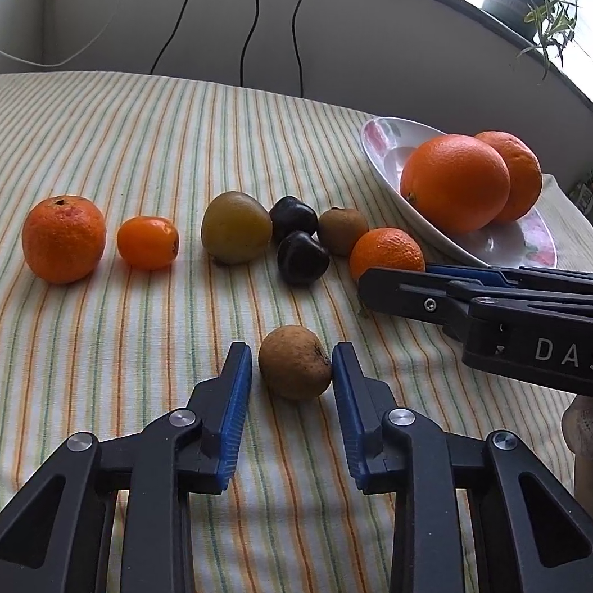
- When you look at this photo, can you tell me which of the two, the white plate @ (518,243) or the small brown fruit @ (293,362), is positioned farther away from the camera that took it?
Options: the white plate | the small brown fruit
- the white plate
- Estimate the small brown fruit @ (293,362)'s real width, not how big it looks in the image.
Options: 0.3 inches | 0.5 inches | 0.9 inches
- 0.9 inches
